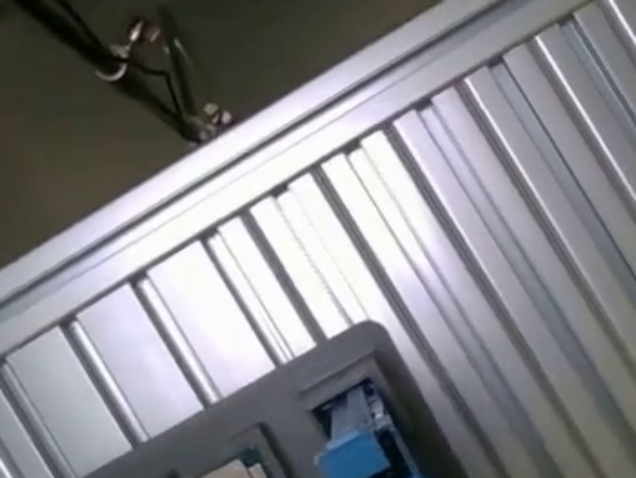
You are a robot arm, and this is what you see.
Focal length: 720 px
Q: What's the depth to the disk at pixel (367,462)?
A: 172mm
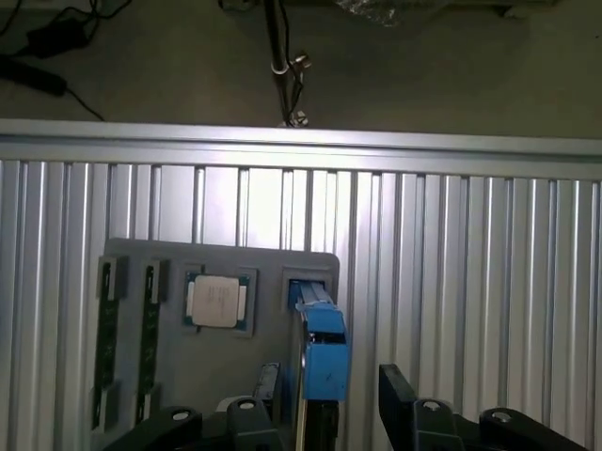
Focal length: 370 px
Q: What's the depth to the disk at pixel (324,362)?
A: 169mm
